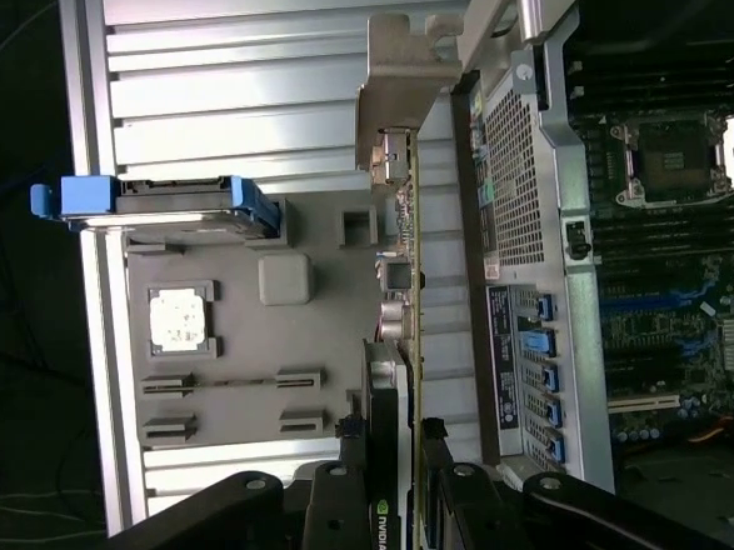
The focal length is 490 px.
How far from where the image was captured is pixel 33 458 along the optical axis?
1.22m

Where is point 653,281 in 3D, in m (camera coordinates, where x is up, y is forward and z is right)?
(-0.006, 0.409, 0.239)

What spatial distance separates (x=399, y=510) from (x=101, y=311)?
368mm

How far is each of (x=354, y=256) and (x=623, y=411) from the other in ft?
0.83

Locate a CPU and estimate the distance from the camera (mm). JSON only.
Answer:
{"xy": [178, 316], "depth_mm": 398}

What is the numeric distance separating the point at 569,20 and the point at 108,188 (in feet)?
0.88

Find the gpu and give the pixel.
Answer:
(405, 293)

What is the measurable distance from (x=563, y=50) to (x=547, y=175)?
7.5 centimetres

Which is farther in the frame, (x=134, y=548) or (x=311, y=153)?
(x=311, y=153)

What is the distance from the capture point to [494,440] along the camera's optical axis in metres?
0.41

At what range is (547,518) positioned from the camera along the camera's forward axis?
95 mm

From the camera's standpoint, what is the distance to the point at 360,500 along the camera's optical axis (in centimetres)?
9.3

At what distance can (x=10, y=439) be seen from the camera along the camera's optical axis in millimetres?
1214

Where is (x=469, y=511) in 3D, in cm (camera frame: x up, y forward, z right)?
(-4.4, 8.9, 1.9)

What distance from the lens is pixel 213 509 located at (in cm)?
8.8

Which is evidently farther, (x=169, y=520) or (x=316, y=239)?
(x=316, y=239)

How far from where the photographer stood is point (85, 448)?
3.985 feet

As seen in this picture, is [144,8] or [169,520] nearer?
[169,520]

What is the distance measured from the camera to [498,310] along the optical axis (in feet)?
1.34
